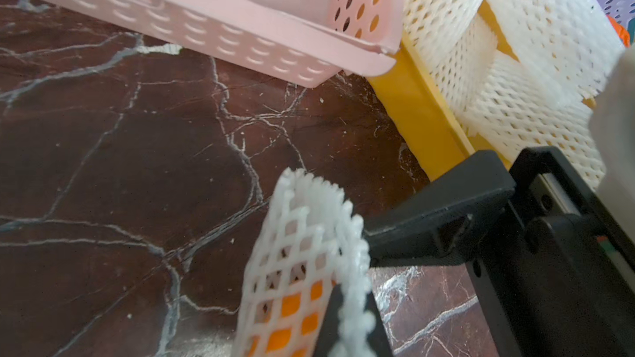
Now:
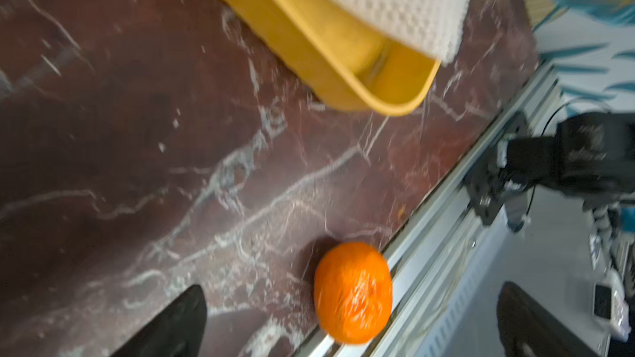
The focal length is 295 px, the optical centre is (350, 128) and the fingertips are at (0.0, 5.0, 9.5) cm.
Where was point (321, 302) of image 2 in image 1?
out of view
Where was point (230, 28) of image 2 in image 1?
[403, 159]
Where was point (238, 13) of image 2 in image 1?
[409, 149]
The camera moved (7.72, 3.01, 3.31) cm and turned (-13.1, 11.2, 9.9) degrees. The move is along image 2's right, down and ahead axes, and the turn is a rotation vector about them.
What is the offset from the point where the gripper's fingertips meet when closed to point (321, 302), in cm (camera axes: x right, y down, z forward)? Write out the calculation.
Same point in image 1: out of view, so can't triangulate
Estimated depth ≈ 19.8 cm
Right of the camera ≈ -2.0 cm
Down from the camera ≈ 10.9 cm
From the fingertips = (right, down, depth) - fingertips = (-2.0, 10.9, 19.8) - (0.0, 5.0, 9.5) = (-2.0, 5.9, 10.3) cm
Between the fingers? no
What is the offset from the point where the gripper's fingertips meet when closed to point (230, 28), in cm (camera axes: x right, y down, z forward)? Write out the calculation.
Same point in image 1: (403, 159)
Lens distortion: small
Without the rotation = (403, 159) rotated by (13.1, -11.2, -9.9) degrees = (344, 87)
Parallax in x = 344 - 230 = 114 px
Pixels from centre = 344 - 350 = -6 px
Depth = (focal length * move right - pixels from centre * move ahead) / parallax = (295 * 7.72 - (-6) * 3.31) / 114 = (2277.4 - (-19.86)) / 114 = 2297.26 / 114 = 20.2 cm
Right of the camera ≈ -8.2 cm
Down from the camera ≈ -6.4 cm
From the fingertips = (right, down, depth) - fingertips = (-8.2, -6.4, 20.2) - (0.0, 5.0, 9.5) = (-8.2, -11.4, 10.7) cm
Between the fingers? no
